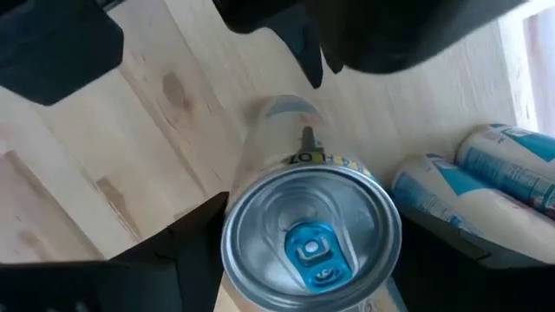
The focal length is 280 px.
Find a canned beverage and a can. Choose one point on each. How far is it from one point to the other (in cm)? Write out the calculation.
Canned beverage: pixel (310, 238), depth ≈ 7.6 cm
Can: pixel (436, 189), depth ≈ 17.6 cm
Difference in the image plane ≈ 9.0 cm
Depth difference = 17.6 − 7.6 = 10.0 cm
Straight-line distance = √(difference in the image plane² + depth difference²) = √(9.0² + 10.0²) = 13.5 cm
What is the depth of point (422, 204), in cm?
17.7
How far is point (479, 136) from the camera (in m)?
0.21
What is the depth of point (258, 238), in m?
0.08
